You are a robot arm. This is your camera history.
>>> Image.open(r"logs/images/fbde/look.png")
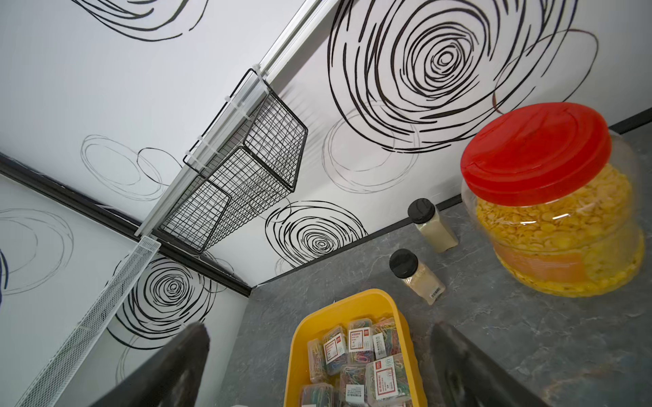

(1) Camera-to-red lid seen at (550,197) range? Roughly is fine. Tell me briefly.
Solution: I'd say 0.20 m.
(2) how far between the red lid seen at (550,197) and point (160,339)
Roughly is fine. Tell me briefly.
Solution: The distance is about 0.92 m.
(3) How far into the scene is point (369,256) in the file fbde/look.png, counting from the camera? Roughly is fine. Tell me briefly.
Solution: That's 0.55 m.
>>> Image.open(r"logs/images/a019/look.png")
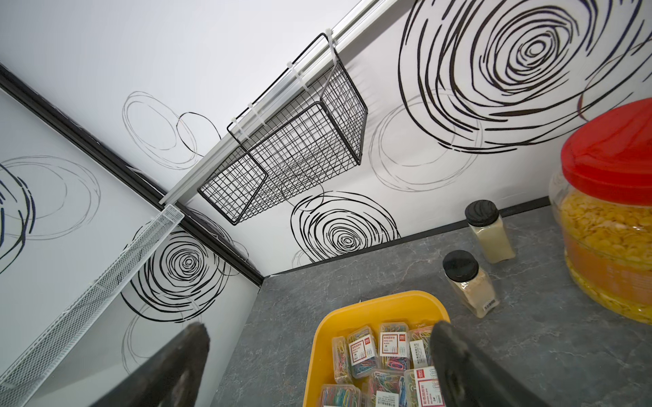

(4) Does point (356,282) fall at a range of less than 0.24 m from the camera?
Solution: nope
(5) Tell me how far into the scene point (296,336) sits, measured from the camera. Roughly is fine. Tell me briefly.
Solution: Maybe 0.57 m.
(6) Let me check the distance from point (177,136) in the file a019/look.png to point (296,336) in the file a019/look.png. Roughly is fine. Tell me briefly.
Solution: Estimated: 0.56 m.
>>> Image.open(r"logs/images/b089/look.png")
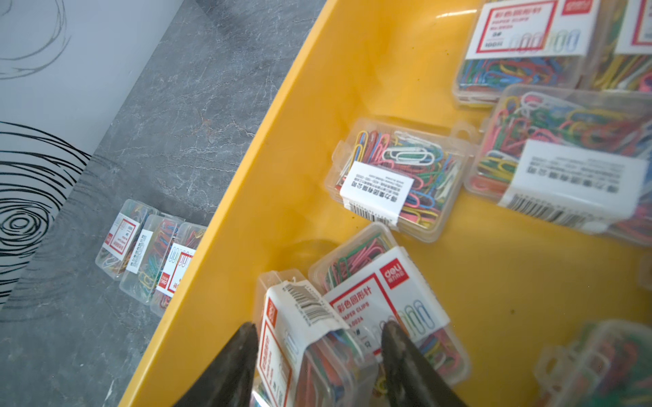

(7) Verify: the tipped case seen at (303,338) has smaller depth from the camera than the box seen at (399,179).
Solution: yep
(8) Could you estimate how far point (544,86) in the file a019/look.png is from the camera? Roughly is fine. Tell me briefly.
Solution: Depth: 0.34 m.
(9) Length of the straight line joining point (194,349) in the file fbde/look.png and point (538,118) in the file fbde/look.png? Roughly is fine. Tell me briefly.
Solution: Roughly 0.32 m in a straight line.
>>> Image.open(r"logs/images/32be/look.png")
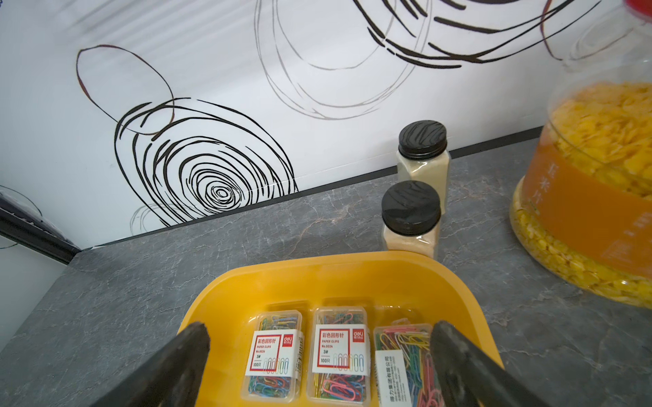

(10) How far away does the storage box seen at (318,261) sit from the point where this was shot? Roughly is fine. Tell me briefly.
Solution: That's 0.21 m.
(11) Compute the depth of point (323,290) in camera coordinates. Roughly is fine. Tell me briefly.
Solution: 0.22 m from the camera.
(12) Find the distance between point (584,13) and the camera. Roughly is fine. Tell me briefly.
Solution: It's roughly 0.25 m from the lens.
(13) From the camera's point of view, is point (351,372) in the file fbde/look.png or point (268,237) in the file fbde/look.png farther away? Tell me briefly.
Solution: Point (268,237) in the file fbde/look.png sits farther back.
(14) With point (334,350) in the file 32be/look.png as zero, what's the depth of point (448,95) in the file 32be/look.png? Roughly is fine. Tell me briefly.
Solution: Roughly 0.11 m.
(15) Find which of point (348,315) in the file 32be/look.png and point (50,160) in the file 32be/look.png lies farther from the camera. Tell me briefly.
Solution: Point (50,160) in the file 32be/look.png lies farther out.
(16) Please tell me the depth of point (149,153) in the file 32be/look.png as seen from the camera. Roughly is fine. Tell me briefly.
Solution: I'd say 0.39 m.
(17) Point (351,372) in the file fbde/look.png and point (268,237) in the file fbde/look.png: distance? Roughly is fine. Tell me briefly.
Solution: Roughly 0.43 m in a straight line.
